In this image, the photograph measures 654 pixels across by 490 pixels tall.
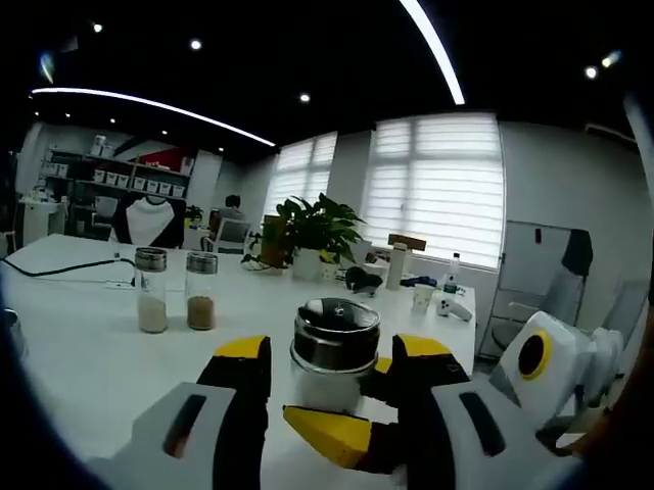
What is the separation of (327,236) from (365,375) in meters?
0.770

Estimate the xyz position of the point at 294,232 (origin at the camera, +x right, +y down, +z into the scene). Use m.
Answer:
(-0.161, -0.045, 0.872)

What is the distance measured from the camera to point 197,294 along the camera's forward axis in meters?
0.278

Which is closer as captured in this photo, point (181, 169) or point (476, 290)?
point (476, 290)

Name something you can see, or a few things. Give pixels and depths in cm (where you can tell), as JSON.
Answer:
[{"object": "white desk", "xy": [92, 352]}, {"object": "seasoning bottle", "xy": [334, 352], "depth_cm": 8.2}]

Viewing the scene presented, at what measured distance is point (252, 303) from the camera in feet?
1.550

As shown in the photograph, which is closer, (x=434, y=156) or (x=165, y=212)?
(x=165, y=212)

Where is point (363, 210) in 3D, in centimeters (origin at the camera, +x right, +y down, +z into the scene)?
(36.4, -40.4, 263.5)

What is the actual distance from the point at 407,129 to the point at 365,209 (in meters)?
1.195

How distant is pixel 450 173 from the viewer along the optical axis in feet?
6.427

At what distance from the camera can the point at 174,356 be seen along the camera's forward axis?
189 millimetres

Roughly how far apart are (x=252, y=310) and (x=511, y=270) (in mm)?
1835

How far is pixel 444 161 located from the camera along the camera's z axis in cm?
201.2

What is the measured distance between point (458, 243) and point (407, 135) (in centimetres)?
145.7

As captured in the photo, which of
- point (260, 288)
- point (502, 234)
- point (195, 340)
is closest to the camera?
point (195, 340)

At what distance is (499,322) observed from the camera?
1.294m

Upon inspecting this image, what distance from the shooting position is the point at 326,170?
124.44 inches

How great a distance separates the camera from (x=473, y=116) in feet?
5.751
